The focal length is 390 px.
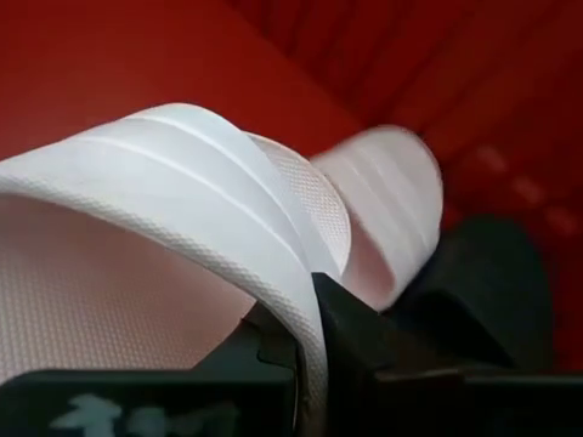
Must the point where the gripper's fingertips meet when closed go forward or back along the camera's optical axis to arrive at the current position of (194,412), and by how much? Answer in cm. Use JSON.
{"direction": "back", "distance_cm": 7.6}

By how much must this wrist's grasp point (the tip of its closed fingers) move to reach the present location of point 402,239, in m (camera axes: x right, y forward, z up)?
(0.061, 0.123, 0.007)

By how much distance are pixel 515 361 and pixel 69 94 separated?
301 millimetres

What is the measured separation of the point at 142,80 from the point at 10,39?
3.25 inches

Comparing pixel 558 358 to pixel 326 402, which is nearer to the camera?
pixel 326 402

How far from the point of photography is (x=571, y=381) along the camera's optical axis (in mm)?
36

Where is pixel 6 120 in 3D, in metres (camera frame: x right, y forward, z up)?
(-0.165, 0.213, 0.057)

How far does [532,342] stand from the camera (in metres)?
0.23

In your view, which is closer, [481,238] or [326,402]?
[326,402]

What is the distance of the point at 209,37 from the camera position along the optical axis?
291 millimetres

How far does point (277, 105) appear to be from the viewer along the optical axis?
29.3 centimetres

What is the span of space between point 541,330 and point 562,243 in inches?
3.27

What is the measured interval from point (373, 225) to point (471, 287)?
0.216 feet

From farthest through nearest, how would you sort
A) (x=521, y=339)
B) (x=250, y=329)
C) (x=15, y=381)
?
(x=521, y=339)
(x=250, y=329)
(x=15, y=381)

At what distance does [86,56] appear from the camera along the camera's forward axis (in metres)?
0.25

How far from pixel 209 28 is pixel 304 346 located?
28.6 cm

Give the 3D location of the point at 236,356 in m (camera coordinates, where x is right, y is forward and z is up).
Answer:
(-0.009, 0.060, -0.021)

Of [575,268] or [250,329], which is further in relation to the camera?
[575,268]

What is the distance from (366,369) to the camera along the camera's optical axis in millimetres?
59

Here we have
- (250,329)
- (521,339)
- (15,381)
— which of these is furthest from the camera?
(521,339)

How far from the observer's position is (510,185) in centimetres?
28.9

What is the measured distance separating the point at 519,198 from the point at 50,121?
316 mm

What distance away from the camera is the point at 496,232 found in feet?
0.90

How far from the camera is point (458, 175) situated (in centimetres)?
30.7

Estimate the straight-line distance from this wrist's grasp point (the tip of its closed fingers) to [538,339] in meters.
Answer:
0.20

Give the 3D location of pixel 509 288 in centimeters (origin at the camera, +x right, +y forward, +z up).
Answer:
(13.1, 24.5, -4.2)

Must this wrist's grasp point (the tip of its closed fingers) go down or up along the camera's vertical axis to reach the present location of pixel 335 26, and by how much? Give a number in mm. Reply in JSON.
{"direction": "up", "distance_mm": 156}
